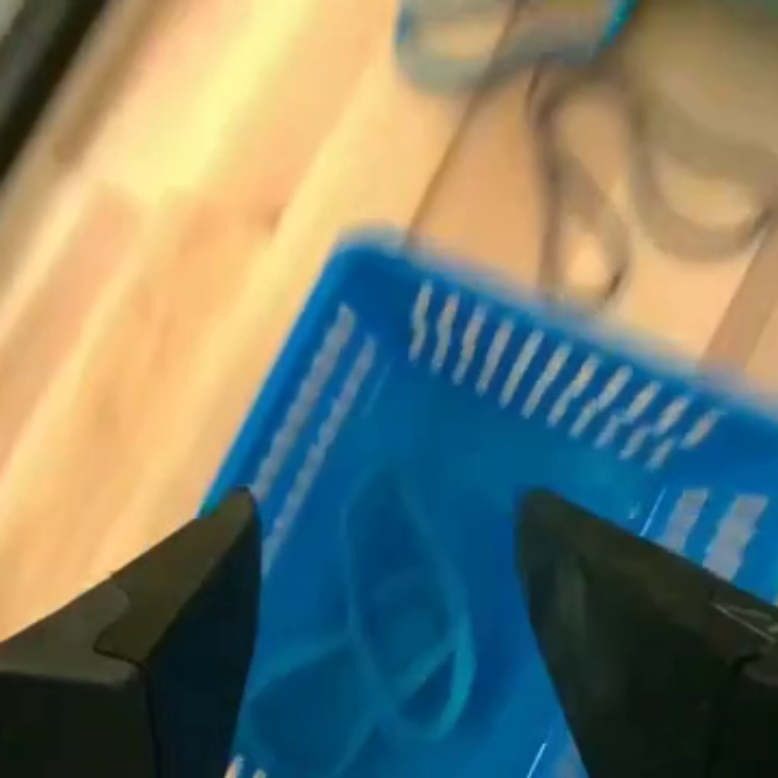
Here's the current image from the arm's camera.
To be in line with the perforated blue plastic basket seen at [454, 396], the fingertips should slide three centimetres to the right.
